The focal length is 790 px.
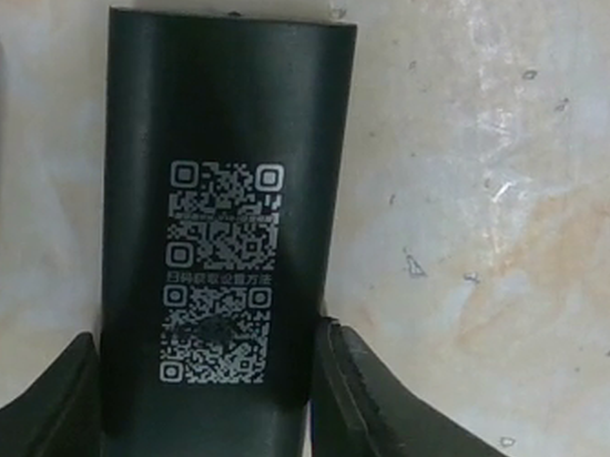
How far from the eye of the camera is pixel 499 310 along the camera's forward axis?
0.523 feet

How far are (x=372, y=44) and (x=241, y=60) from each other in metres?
0.03

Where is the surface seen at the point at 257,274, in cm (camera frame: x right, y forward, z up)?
(-0.8, 13.3, -0.8)

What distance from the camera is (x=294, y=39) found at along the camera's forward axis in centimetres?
12.2

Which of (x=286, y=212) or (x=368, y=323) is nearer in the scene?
(x=286, y=212)

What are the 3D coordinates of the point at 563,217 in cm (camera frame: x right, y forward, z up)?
(4.8, 15.5, 0.2)

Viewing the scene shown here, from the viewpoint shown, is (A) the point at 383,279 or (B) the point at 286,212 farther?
(A) the point at 383,279

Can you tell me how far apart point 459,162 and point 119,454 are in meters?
0.08

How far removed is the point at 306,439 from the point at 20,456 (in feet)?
0.13

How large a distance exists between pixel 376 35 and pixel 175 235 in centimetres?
4.9

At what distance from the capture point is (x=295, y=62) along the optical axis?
0.12 metres

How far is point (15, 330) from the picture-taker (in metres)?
0.15

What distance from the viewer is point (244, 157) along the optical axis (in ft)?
0.41

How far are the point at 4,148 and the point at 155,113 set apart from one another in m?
0.03

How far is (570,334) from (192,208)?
0.275ft

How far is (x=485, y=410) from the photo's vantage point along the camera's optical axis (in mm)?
167

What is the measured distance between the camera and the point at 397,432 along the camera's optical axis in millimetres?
97

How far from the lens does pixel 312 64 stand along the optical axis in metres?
0.12

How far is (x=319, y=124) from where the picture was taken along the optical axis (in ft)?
0.42

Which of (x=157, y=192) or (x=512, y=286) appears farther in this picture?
(x=512, y=286)

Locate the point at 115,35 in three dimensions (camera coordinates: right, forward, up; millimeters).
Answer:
(-30, 121, 30)
